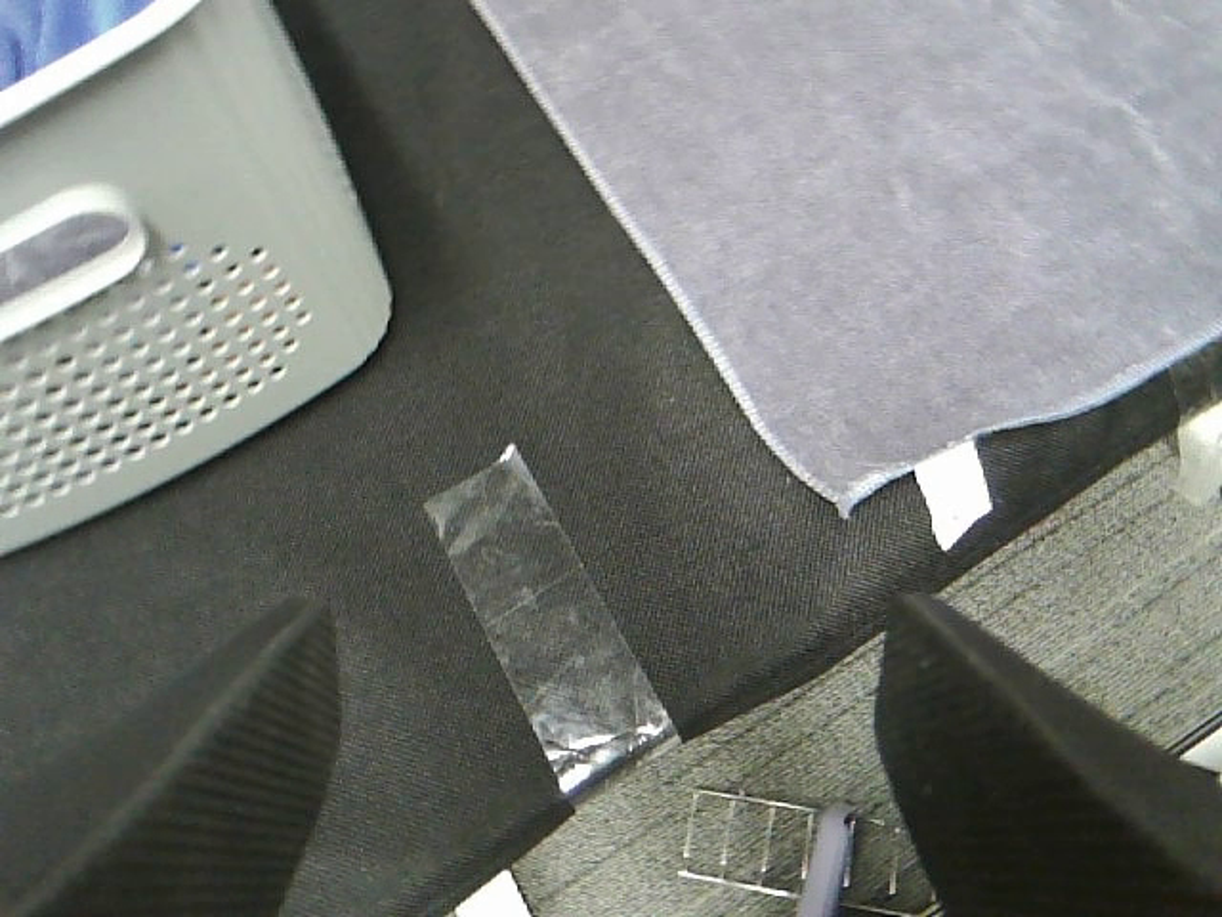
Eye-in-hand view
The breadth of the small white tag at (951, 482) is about 2.4 centimeters.
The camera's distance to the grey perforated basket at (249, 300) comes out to 34.5 centimeters.
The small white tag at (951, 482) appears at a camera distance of 36.6 centimeters.
